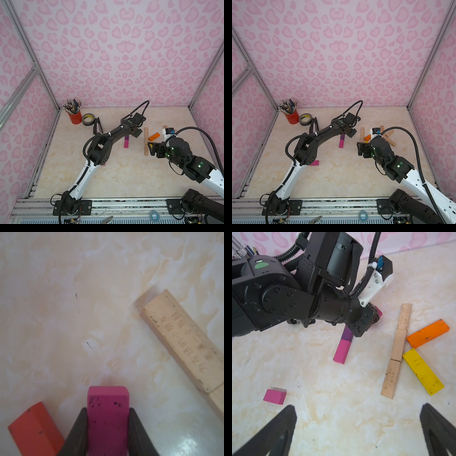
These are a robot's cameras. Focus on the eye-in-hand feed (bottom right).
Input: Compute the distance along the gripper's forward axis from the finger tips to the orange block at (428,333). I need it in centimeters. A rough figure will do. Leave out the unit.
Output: 22
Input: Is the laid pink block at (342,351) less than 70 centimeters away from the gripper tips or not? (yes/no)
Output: yes
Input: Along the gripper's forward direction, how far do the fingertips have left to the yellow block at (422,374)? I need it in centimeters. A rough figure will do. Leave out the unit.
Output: 15
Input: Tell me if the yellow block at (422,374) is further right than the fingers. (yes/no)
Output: yes
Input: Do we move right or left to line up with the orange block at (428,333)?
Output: right
